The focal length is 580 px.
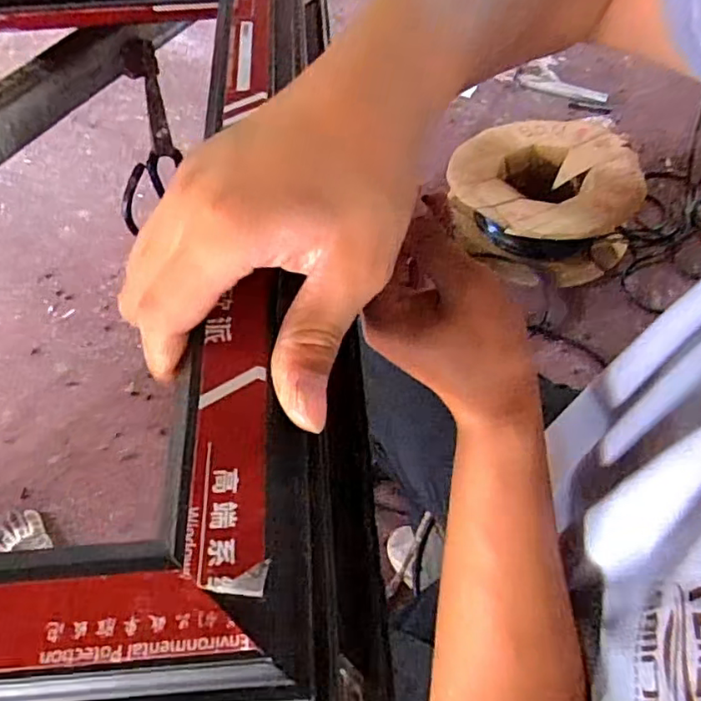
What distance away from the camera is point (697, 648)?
0.228 metres

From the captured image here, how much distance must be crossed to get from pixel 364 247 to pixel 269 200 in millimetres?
36

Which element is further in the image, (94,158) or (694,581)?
(94,158)

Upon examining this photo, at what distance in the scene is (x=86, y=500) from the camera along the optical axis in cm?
122.7

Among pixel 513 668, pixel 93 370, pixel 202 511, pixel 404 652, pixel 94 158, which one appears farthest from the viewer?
pixel 94 158

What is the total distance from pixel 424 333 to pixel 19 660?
21.9cm

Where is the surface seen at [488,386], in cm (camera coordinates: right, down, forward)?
(7.3, 1.9, 30.8)

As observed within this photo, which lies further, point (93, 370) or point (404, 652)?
point (93, 370)

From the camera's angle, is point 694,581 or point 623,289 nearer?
point 694,581

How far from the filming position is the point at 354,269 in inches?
8.08

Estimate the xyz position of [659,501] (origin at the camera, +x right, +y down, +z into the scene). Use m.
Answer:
(0.155, 0.076, 0.293)

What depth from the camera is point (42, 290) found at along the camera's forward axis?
1509mm

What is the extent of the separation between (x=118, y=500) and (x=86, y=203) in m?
1.009

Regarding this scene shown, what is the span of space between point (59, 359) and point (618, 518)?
139.3 cm

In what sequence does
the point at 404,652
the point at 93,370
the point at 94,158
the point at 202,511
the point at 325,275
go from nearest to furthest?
1. the point at 202,511
2. the point at 325,275
3. the point at 404,652
4. the point at 93,370
5. the point at 94,158

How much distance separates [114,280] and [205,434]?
58.52 inches

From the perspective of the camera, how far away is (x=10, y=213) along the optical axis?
1.709 m

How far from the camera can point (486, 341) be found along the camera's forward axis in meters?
0.306

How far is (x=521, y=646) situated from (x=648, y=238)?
152.6 centimetres

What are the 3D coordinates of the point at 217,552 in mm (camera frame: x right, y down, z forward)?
(-40, 61, 176)

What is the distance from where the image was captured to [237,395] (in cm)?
20.6

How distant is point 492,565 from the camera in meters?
0.307

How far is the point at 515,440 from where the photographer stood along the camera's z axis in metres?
0.308
